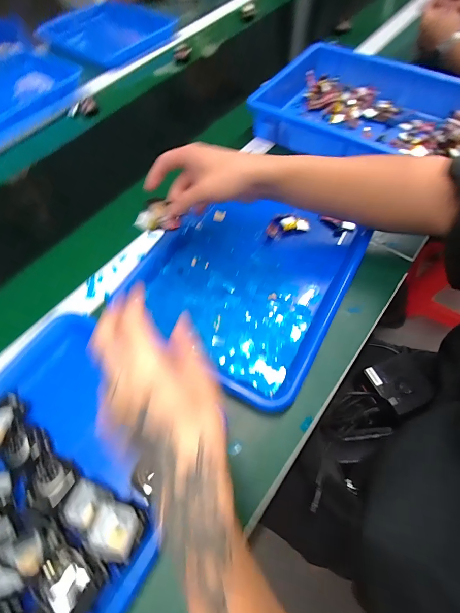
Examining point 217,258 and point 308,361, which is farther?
point 217,258

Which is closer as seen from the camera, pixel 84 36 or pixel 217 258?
pixel 217 258

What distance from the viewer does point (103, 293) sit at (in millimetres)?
397

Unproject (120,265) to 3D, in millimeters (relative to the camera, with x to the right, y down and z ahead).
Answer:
(-158, -59, 419)

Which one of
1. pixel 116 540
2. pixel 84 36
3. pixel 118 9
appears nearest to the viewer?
pixel 116 540

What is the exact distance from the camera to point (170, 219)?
0.367 m

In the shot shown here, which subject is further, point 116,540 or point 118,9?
point 118,9

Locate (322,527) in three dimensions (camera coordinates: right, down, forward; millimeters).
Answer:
(139, 333, 442)

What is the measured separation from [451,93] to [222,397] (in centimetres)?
64.4

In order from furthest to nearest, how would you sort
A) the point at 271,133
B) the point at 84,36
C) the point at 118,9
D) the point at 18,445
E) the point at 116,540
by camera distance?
the point at 84,36 > the point at 118,9 > the point at 271,133 > the point at 18,445 > the point at 116,540

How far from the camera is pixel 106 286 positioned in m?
0.403

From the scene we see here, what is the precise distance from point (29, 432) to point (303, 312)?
1.090ft

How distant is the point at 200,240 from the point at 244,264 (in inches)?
3.17

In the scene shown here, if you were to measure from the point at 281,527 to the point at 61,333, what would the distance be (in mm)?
434

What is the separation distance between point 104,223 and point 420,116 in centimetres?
57.8

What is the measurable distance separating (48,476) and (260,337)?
10.18 inches

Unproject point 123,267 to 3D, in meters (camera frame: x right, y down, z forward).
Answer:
(-0.153, -0.056, 0.418)

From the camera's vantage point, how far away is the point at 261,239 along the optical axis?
16.81 inches

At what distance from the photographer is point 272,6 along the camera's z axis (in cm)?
86.5

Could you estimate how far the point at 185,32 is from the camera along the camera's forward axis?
80.4 centimetres

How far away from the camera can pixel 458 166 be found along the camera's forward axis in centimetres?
31.2

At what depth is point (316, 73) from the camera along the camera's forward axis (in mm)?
577

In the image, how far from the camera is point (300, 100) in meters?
0.582
